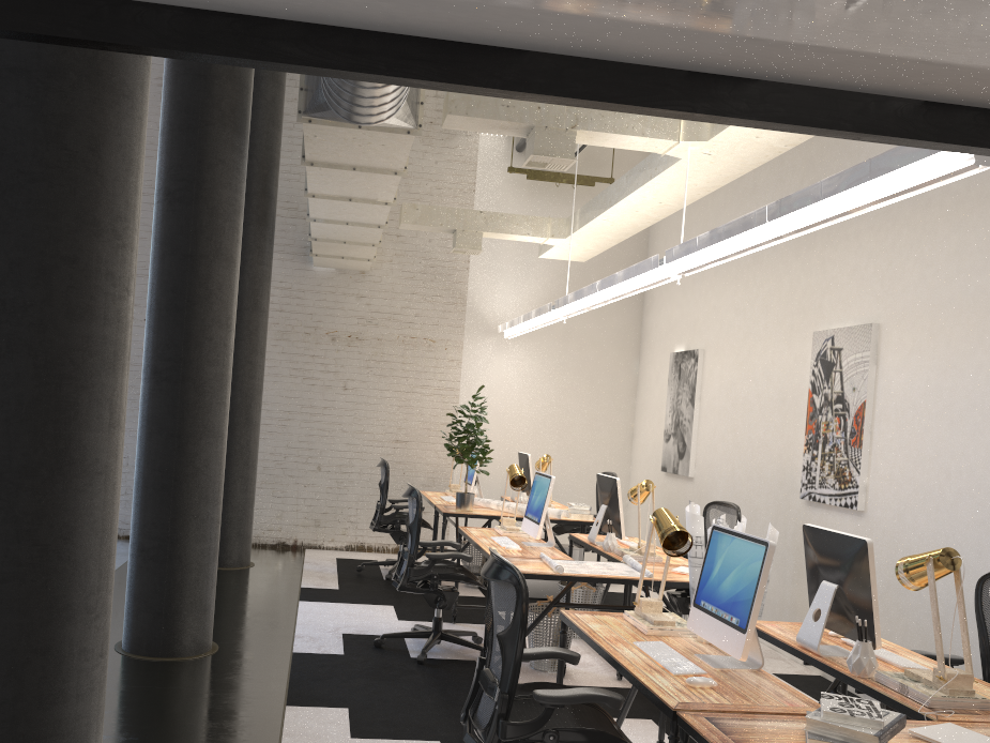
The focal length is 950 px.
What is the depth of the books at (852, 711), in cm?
260.4
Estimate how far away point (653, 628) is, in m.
3.969
